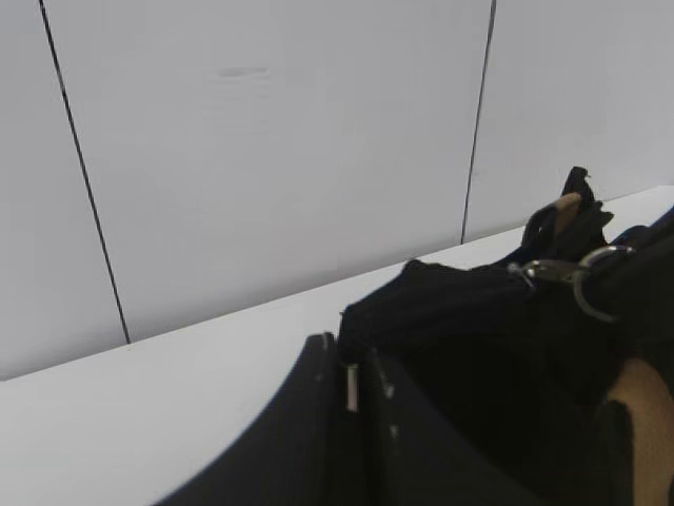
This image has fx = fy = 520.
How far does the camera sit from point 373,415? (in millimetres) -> about 88 millimetres
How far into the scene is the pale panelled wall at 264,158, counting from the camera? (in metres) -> about 0.484 metres
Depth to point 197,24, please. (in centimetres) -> about 40.8 centimetres
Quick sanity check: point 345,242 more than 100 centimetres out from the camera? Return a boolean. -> false
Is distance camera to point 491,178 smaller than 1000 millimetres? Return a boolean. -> true
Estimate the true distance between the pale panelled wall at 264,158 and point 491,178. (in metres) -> about 0.301 metres
